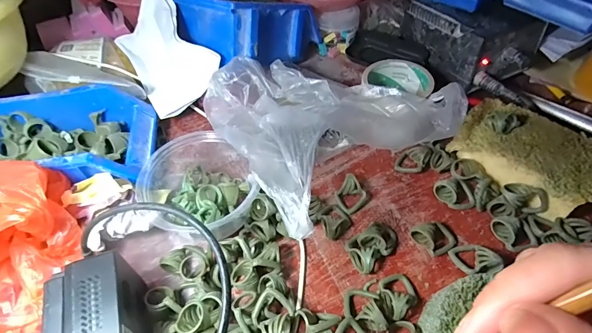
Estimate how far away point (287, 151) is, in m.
0.30
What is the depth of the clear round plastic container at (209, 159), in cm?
33.9
